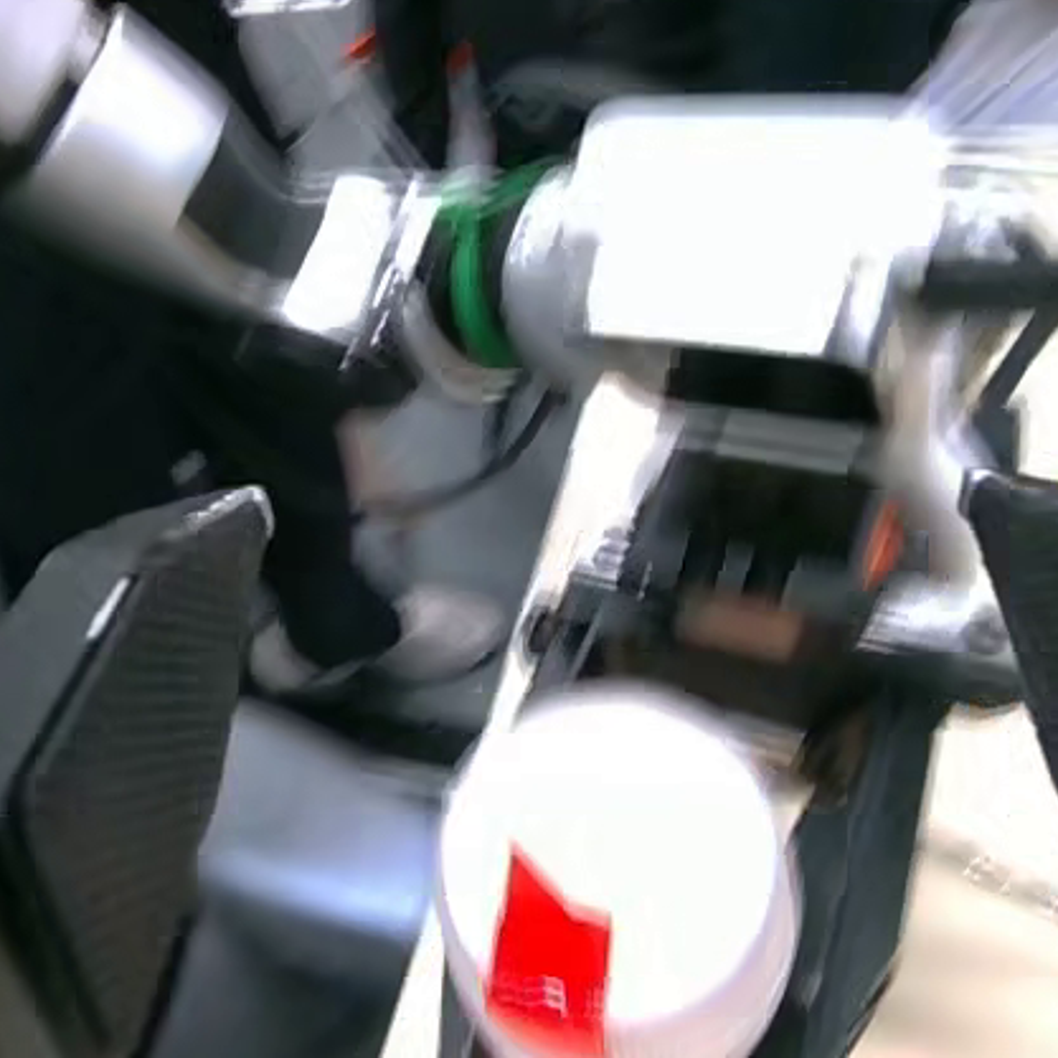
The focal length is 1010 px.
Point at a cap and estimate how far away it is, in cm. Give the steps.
Pixel: (617, 896)
Opposite edges: (440, 870), (795, 870)
Size in pixels = 795 - 440 = 355 px
Actual size ~ 3.9 cm
Depth = focal length * actual size / size in pixels = 1010 * 3.9 / 355 = 11.1 cm
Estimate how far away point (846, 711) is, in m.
0.15
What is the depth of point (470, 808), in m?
0.11
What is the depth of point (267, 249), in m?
0.32
